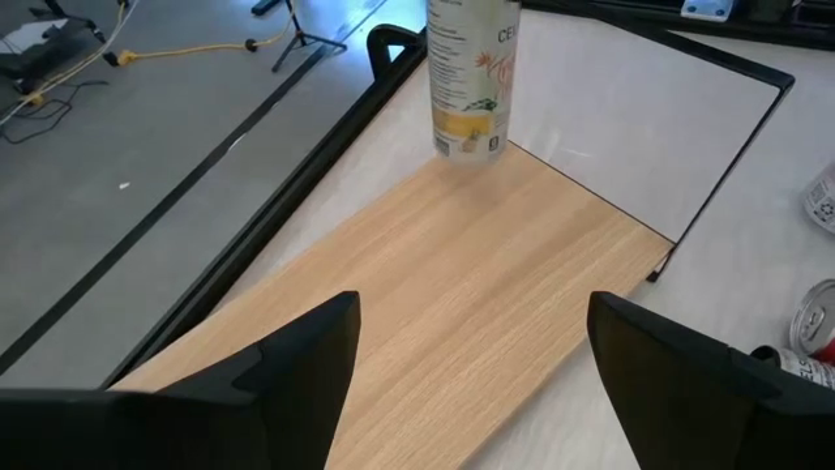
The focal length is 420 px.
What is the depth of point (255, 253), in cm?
40.6
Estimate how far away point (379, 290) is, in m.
0.31
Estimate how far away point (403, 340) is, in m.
0.29
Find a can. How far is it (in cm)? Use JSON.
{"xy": [474, 26], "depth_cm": 24.4}
